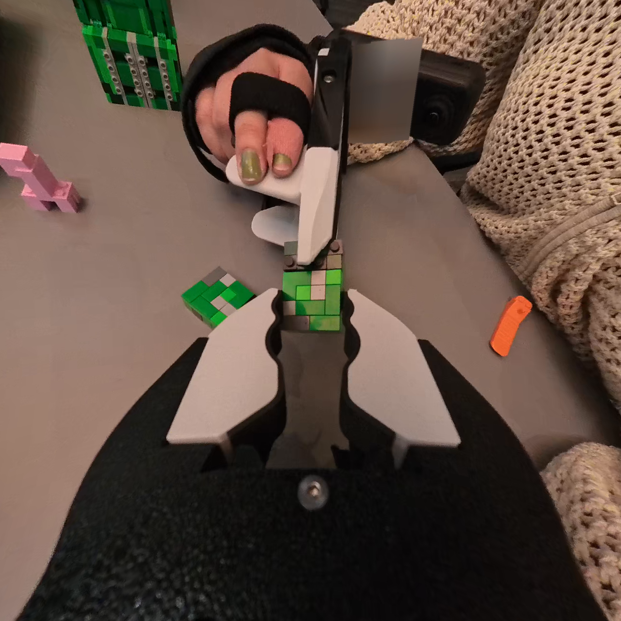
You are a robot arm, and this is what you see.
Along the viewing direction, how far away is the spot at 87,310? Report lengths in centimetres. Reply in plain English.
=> It's roughly 16.1 cm from the lens.
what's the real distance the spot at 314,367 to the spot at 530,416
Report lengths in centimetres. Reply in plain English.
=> It comes to 17.9 cm.
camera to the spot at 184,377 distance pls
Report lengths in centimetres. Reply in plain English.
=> The spot at 184,377 sits about 7.8 cm away.
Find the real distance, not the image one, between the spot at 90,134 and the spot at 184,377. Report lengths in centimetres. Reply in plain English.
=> About 26.6 cm apart.
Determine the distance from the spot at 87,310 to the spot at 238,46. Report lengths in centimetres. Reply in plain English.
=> Straight line: 18.1 cm.
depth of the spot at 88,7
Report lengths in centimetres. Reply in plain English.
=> I'd say 19.9 cm.
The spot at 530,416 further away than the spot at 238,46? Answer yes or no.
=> Yes
